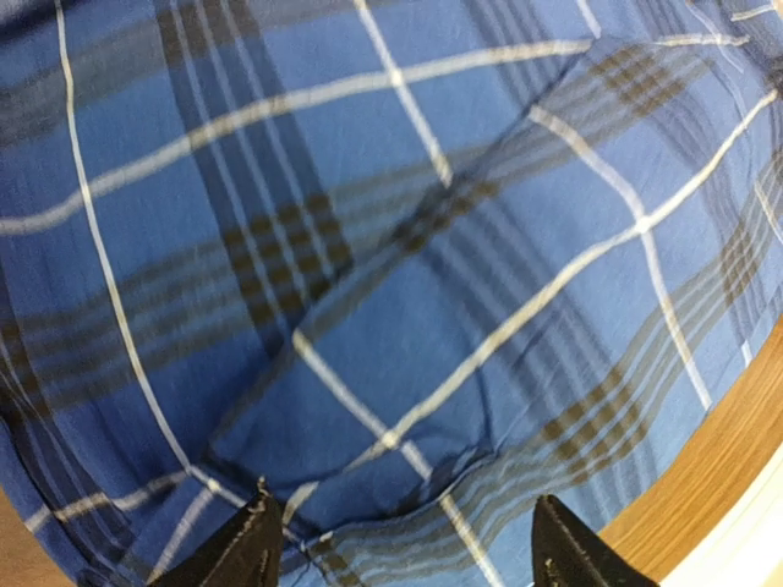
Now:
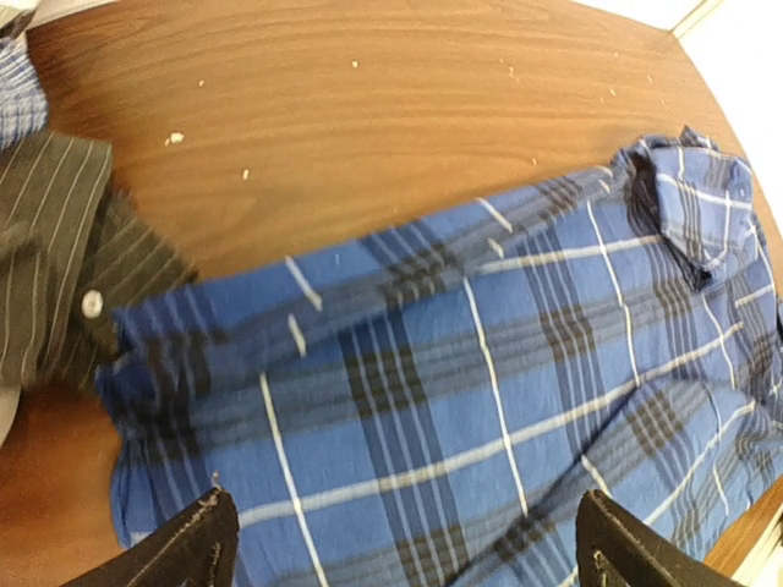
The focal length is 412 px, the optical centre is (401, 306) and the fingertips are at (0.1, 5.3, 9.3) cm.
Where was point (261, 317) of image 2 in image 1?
out of view
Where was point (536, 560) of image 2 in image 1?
[467, 244]
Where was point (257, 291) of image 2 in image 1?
out of view
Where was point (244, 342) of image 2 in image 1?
out of view
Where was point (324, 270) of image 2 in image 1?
out of view
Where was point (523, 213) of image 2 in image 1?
out of view
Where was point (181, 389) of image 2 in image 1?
out of view
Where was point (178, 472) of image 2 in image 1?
out of view
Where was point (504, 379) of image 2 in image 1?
[381, 5]
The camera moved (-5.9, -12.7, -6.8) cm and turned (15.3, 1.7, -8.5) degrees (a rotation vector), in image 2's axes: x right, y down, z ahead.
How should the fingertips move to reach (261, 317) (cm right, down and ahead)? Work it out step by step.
In image 1: out of view, so can't triangulate
Estimated depth ~ 17.4 cm
Right of the camera ~ -6.2 cm
Down from the camera ~ 0.5 cm
Offset = (right, down, depth) - fingertips = (-6.2, 0.5, 17.4) - (0.1, 5.3, 9.3) = (-6.3, -4.8, 8.1) cm
If I closed now, would that point be between the fingertips? no
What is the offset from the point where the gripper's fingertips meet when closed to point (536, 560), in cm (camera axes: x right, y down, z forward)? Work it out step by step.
In image 1: (467, 244)
Lens distortion: too large to triangulate
Estimated depth ~ 19.7 cm
Right of the camera ~ 7.7 cm
Down from the camera ~ 14.6 cm
Offset = (right, down, depth) - fingertips = (7.7, 14.6, 19.7) - (0.1, 5.3, 9.3) = (7.6, 9.3, 10.4) cm
If I closed now, would that point be between the fingertips? no
